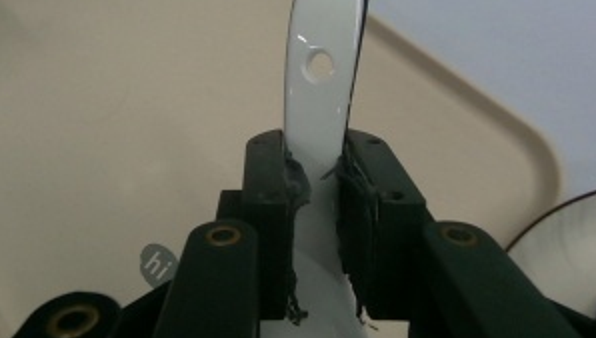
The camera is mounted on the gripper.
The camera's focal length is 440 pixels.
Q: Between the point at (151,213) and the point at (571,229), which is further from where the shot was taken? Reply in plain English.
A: From the camera's viewpoint, the farther of the point at (571,229) and the point at (151,213) is the point at (151,213).
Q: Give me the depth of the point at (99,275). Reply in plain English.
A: The point at (99,275) is at a depth of 0.223 m.
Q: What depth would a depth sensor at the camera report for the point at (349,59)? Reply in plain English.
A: The point at (349,59) sits 0.088 m from the camera.
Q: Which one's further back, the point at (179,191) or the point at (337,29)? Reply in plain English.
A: Comparing the point at (179,191) with the point at (337,29), the object at greater depth is the point at (179,191).
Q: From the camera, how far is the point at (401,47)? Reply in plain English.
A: The estimated depth of the point at (401,47) from the camera is 0.248 m.
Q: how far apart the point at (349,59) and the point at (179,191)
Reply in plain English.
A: A string stretched from the point at (349,59) to the point at (179,191) would measure 0.169 m.
